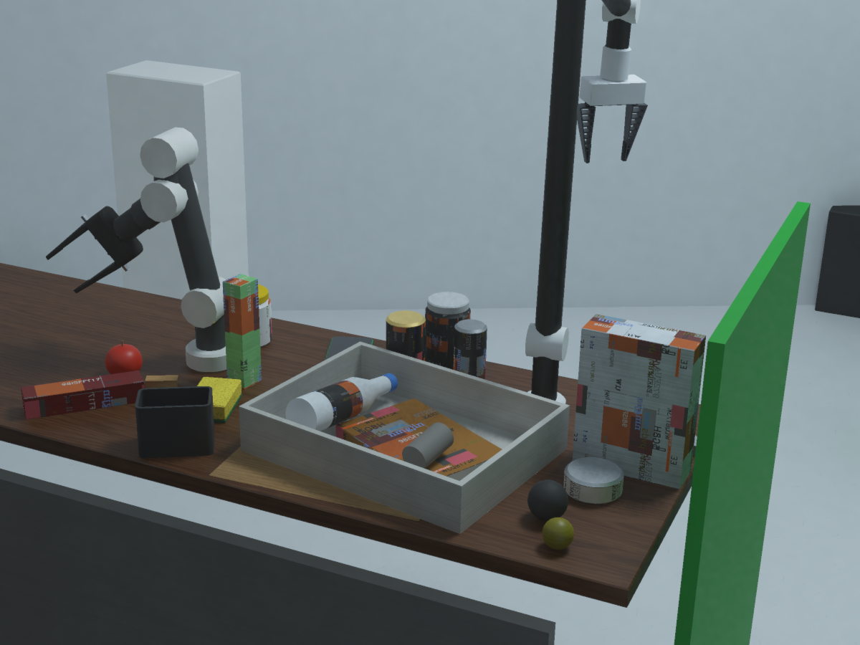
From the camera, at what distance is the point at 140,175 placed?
3521 millimetres

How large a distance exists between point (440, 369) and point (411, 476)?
0.326 meters

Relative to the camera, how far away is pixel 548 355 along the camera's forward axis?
2.029 metres

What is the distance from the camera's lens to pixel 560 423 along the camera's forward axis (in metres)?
1.960

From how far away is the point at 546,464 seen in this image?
6.406 ft

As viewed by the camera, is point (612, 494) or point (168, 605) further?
point (612, 494)

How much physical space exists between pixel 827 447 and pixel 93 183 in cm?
248.7

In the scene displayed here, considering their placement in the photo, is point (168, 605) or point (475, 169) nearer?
point (168, 605)

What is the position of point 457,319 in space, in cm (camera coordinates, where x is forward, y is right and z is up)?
(220.4, 4.7, 0.4)

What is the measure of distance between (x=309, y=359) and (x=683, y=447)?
2.375 ft

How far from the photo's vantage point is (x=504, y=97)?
4.324 metres

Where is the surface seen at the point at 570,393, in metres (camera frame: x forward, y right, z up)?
(2.180, 0.237, -0.120)

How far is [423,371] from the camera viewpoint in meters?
2.106

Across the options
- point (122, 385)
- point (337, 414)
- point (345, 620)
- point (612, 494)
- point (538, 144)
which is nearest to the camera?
point (345, 620)

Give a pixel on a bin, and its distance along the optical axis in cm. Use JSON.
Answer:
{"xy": [175, 421], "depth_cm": 193.4}

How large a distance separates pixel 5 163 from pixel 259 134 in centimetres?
84.5

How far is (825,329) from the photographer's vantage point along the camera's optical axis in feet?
14.761

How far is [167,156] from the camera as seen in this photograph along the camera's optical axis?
209.9 cm
